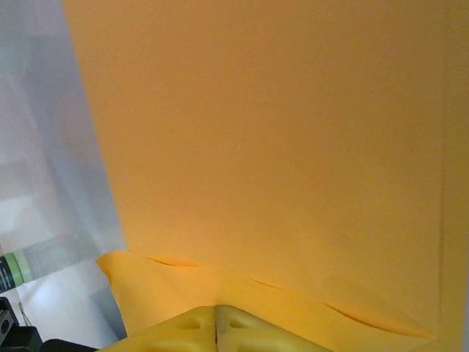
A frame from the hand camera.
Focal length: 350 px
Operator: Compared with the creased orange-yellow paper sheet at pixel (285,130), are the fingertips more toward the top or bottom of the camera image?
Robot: Bottom
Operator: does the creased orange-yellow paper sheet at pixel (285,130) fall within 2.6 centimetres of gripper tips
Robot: No
